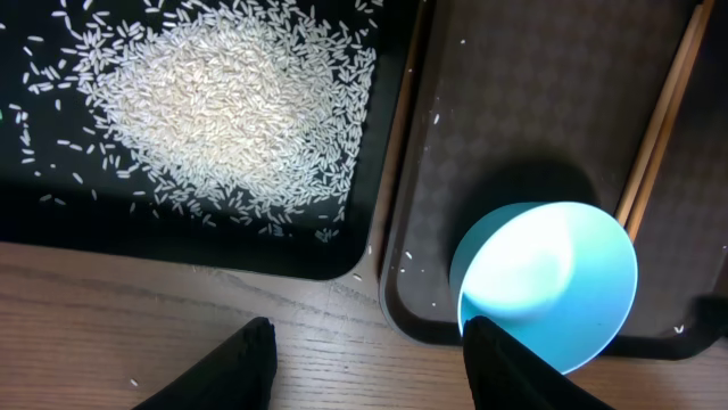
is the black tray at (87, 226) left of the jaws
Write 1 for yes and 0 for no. 1
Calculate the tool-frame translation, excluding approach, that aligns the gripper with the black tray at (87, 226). left by 16.1 cm, then down by 3.1 cm
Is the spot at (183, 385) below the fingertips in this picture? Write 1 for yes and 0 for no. 1
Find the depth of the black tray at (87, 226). approx. 21.1 cm
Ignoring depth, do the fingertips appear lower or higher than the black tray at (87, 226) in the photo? lower
